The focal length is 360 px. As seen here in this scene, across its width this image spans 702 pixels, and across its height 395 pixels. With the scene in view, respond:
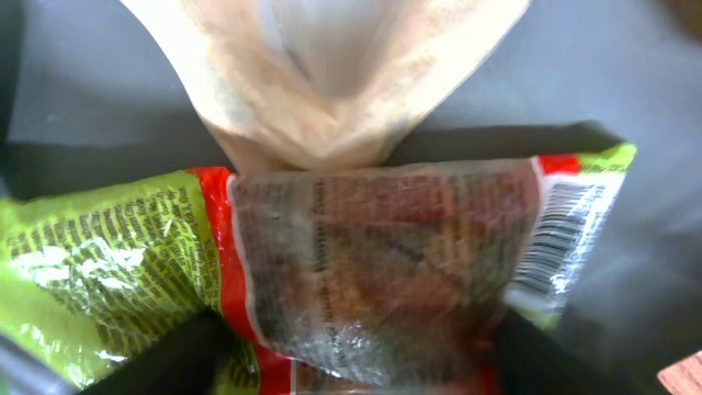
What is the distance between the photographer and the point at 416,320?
2.94 inches

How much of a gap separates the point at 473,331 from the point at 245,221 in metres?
0.05

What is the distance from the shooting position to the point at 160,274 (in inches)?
2.95

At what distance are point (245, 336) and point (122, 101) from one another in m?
0.07

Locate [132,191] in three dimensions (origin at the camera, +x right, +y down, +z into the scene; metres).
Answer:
(-0.047, -0.002, 0.075)

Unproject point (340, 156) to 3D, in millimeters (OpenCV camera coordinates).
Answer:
(-3, -10, 86)

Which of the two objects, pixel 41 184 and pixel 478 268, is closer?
pixel 478 268

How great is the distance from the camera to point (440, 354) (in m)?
0.08

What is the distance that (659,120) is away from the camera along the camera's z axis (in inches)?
3.29

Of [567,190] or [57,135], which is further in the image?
[57,135]

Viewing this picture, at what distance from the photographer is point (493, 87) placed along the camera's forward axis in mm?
84

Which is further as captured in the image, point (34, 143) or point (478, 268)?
point (34, 143)

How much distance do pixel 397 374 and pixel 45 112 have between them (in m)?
0.11

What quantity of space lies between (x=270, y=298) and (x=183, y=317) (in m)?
0.02

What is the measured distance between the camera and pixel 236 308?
0.07 meters

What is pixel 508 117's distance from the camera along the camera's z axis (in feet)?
0.28

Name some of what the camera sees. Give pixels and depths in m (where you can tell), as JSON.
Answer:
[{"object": "barcode", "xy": [554, 235], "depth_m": 0.077}, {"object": "beige bag", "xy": [330, 77]}]

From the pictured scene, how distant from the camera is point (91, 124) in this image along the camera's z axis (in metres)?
0.09
